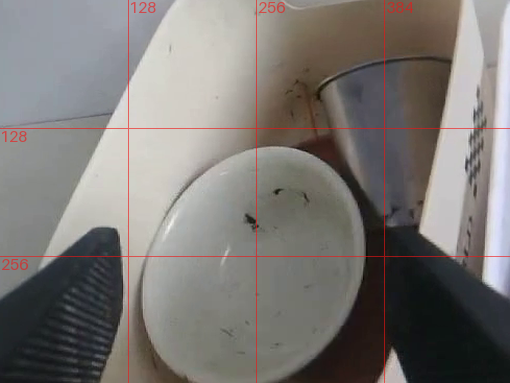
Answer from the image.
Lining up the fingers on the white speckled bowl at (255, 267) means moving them 0.4 centimetres to the right and 11.7 centimetres down.
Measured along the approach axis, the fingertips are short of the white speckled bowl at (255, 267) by 15.7 centimetres.
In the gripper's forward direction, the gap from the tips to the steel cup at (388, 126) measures 13.9 centimetres.
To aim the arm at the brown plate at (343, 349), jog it 4.7 centimetres to the right and 12.1 centimetres down.
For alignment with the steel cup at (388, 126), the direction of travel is right.
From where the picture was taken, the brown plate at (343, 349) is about 25.3 centimetres away.
